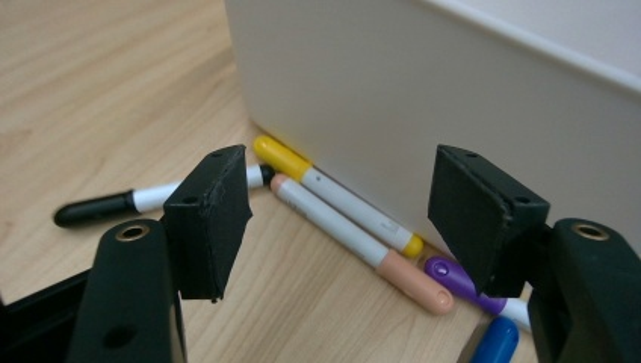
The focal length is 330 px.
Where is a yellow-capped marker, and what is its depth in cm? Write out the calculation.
Location: (278, 156)
Opposite edges: (256, 141), (419, 250)
Apparent size = sqrt((419 - 256)^2 + (250 - 141)^2) = 196 px
Real size ≈ 13.3 cm
Distance = focal length * real size / apparent size = 330 * 13.3 / 196 = 22.4 cm
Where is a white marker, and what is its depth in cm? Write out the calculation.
Location: (433, 297)
Opposite edges: (272, 179), (449, 309)
Apparent size = sqrt((449 - 272)^2 + (309 - 179)^2) = 220 px
Real size ≈ 13.4 cm
Distance = focal length * real size / apparent size = 330 * 13.4 / 220 = 20.1 cm
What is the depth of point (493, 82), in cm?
10.9
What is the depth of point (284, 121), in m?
0.214
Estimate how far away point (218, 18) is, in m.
0.332
